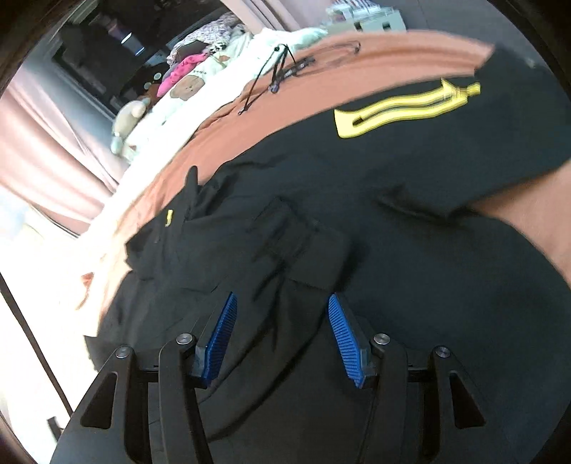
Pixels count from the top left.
Distance from camera: which is greater, pixel (x=413, y=353) or pixel (x=218, y=322)?
=> Pixel (x=218, y=322).
Pixel (x=367, y=208) — depth? Roughly is fine.
=> Approximately 16 cm.
What is the depth value of pixel (x=424, y=291)? Roughly is fine.
=> Approximately 11 cm.
Is pixel (x=314, y=207) nearer than 10 cm to the camera or not?
=> No.
Guess how far pixel (x=372, y=199) is from the lens. Roughly is fine.
=> Approximately 16 cm.
From the camera, how far is pixel (x=444, y=223)? Roughly is fine.
=> Approximately 12 cm.
